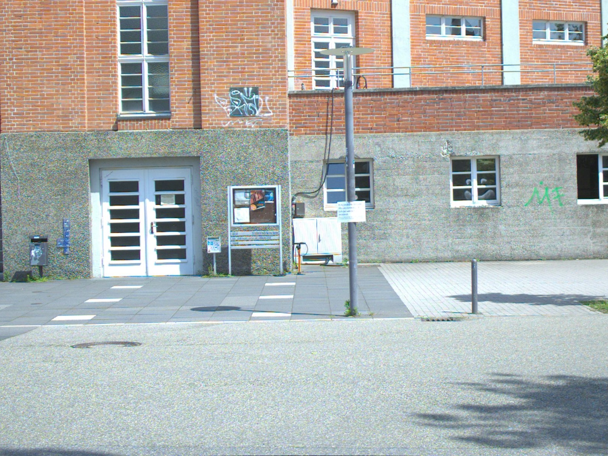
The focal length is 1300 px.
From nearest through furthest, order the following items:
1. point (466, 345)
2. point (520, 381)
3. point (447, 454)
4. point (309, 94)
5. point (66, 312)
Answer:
point (447, 454) < point (520, 381) < point (466, 345) < point (66, 312) < point (309, 94)

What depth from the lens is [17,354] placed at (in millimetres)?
13889

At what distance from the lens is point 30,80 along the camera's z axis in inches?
1082

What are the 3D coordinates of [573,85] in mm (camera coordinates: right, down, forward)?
(6251, -3281, 30206)

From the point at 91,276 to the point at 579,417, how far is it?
1945 centimetres

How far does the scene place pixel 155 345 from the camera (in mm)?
14966

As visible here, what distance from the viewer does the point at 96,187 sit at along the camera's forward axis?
27508 millimetres

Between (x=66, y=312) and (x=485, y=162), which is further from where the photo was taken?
(x=485, y=162)

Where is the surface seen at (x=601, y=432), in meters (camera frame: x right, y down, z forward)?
(1.97, 1.35, 8.64)

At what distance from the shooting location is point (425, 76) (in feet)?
108

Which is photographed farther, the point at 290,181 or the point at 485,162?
the point at 485,162

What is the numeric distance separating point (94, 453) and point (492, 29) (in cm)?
2753

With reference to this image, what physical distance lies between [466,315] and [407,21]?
1526 centimetres

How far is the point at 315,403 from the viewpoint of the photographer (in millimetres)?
9808

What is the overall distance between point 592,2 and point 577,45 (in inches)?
50.0

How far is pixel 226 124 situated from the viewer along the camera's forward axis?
27464 mm

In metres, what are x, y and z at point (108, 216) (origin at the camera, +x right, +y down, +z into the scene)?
(-4.18, -0.24, 27.78)

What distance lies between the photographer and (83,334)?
56.0 ft

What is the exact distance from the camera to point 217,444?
8.16 m

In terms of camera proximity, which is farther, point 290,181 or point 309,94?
point 309,94

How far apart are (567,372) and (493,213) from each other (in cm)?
1911

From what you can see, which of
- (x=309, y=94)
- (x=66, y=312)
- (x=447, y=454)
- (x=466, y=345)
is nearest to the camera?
(x=447, y=454)

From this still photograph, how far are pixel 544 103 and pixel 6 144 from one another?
489 inches
